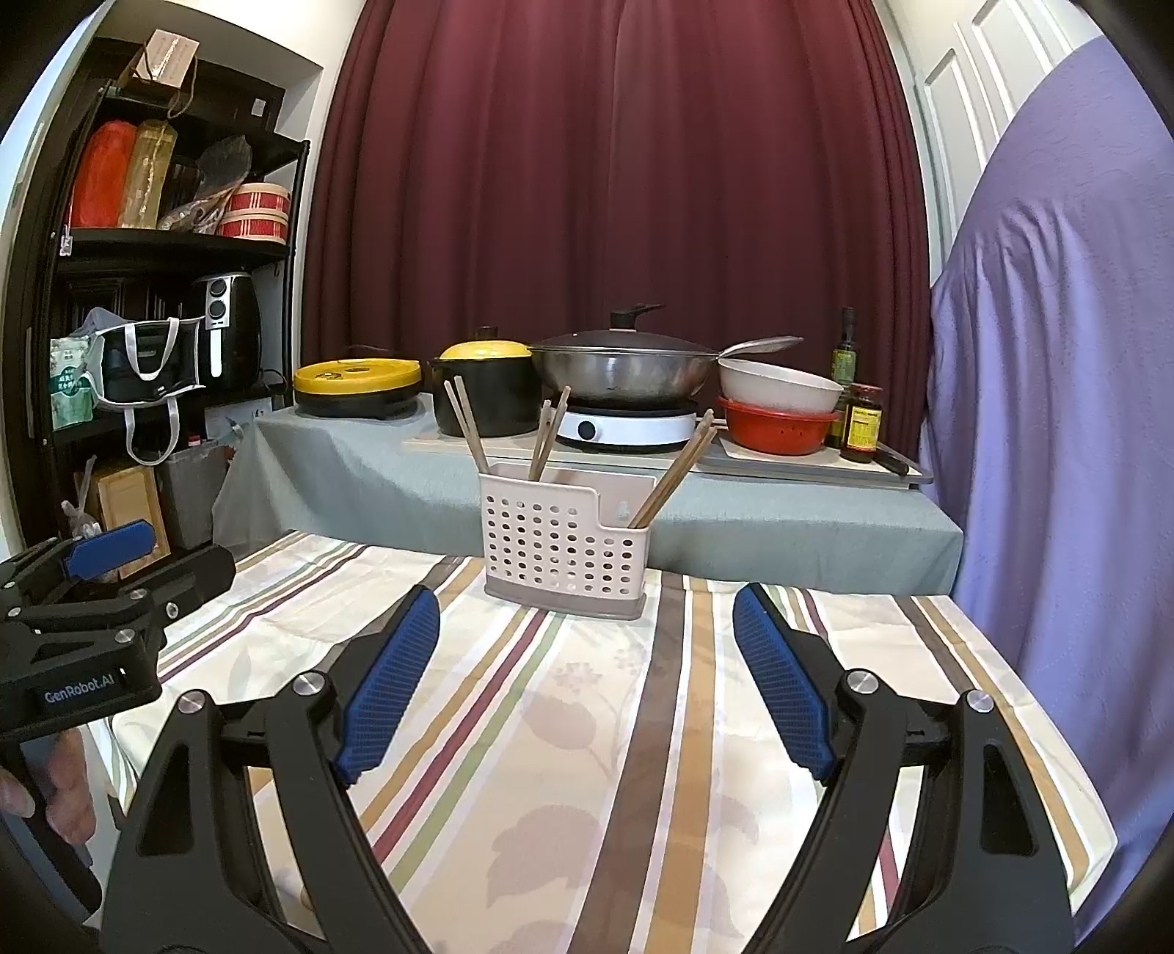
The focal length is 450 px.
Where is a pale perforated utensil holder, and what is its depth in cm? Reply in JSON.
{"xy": [560, 544], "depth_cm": 46.1}
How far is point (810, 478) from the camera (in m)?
0.632
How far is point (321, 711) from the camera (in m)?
0.067
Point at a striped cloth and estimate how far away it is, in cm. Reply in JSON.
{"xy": [580, 787], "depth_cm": 25.3}
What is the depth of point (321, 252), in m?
1.071
